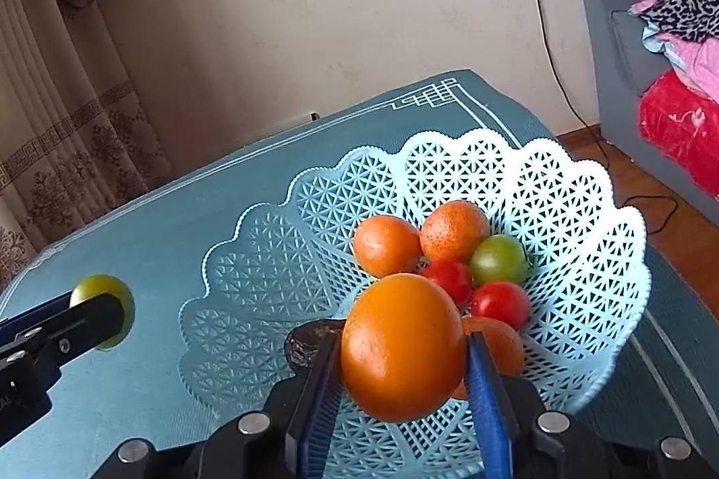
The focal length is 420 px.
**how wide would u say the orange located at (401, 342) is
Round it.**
3 centimeters.

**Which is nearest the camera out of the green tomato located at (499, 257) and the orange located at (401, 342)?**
The orange.

